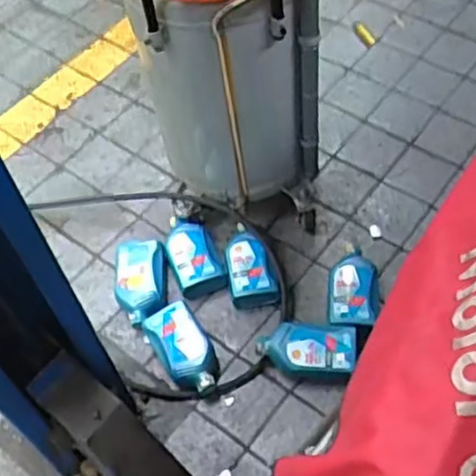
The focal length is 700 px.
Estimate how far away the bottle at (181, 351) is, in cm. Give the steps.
Edge pixels: (161, 309), (206, 388)
Real size ≈ 19.8 cm
Apparent size = √((206 - 161)² + (388 - 309)²) = 91 px
Depth = focal length · real size / apparent size = 700 · 19.8 / 91 = 152.3 cm
